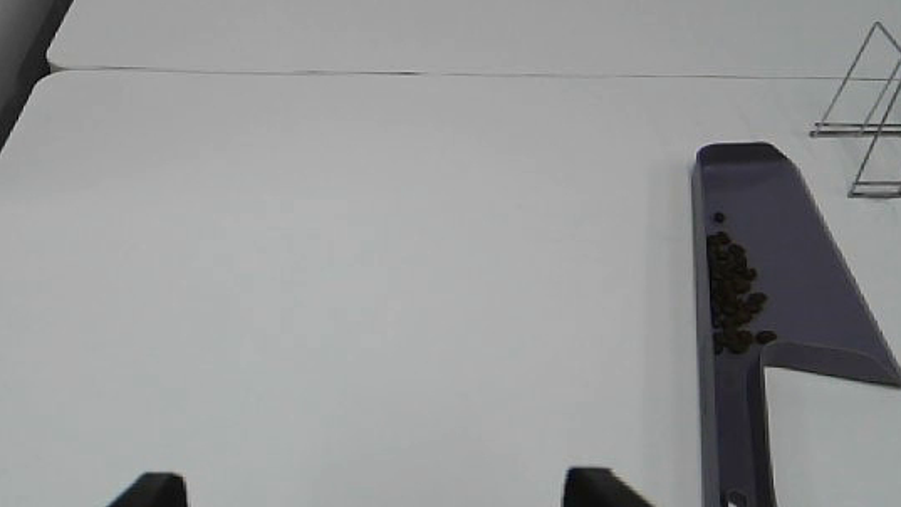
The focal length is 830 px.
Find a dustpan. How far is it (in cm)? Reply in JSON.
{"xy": [777, 272], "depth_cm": 55.5}
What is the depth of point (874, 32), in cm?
76.6
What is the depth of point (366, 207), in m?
0.593
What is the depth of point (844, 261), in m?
0.563
